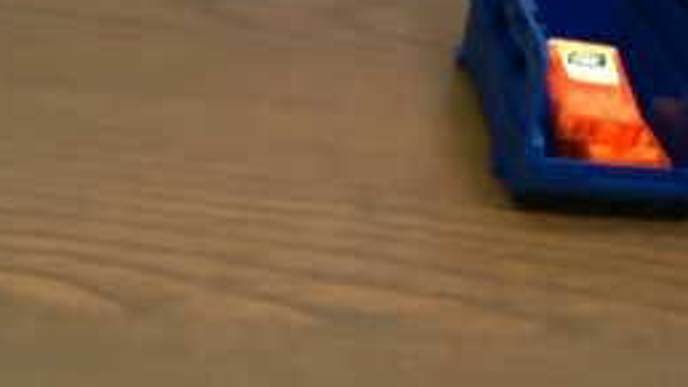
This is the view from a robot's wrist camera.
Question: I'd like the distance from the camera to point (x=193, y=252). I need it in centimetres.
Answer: Around 35.2 cm.

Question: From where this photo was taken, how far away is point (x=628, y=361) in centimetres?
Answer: Around 34.1 cm.

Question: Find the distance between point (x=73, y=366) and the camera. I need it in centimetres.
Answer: Around 30.1 cm.

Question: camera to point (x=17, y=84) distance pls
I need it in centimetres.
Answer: Around 42.6 cm.

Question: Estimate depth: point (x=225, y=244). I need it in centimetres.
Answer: Around 35.9 cm.

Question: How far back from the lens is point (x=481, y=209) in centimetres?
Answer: Around 40.0 cm.

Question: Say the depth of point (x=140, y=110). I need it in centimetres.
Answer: Around 42.2 cm.

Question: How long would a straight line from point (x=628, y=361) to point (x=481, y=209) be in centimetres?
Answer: Around 9.2 cm.

